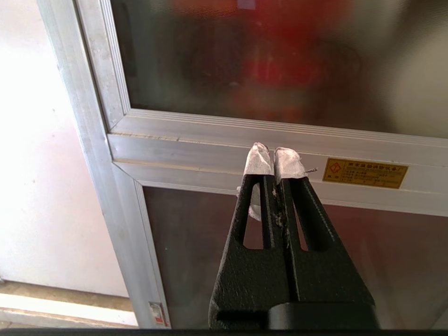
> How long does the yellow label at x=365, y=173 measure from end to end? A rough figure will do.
roughly 4 inches
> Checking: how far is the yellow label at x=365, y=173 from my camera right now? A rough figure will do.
roughly 14 inches
